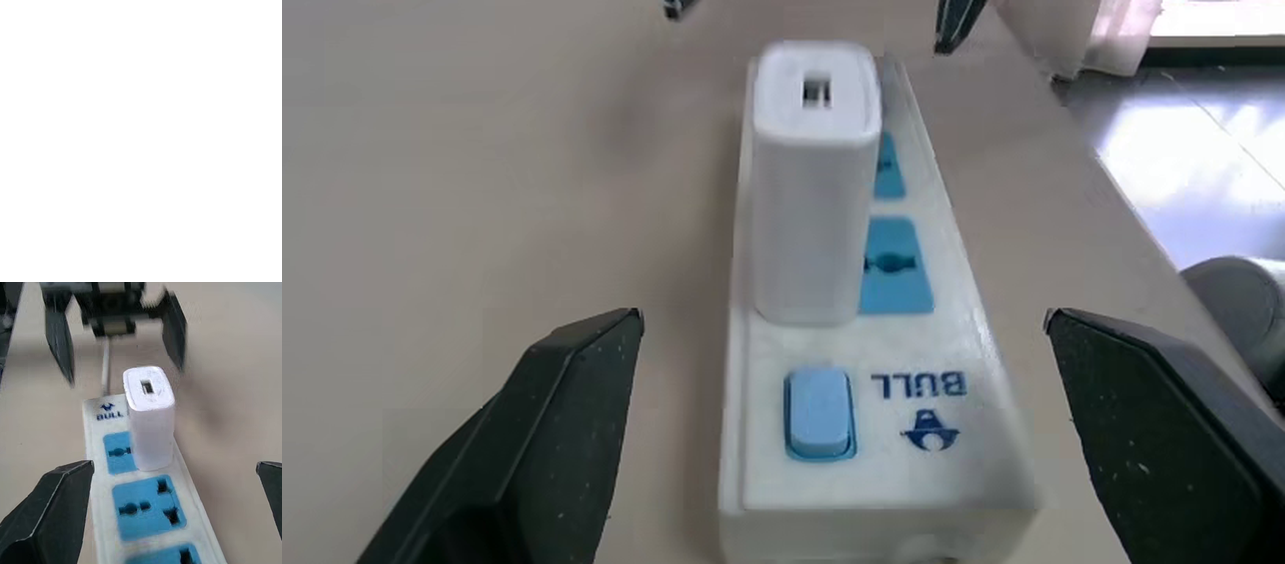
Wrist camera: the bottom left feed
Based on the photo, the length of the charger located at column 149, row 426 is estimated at 5.9 cm.
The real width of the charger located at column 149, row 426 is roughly 2.3 cm.
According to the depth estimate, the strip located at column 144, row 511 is 14.5 cm from the camera.
